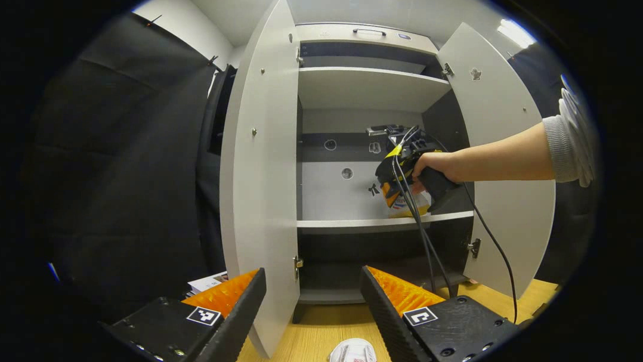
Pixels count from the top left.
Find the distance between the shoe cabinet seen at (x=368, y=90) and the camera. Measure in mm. 526 mm.
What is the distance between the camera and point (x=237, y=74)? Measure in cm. Looks like 15.2 cm.
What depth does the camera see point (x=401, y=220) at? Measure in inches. It's 14.6 in away.
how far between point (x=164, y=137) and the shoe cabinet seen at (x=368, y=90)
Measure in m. Best guess: 0.808 m.
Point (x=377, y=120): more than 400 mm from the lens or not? yes
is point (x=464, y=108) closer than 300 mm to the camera no
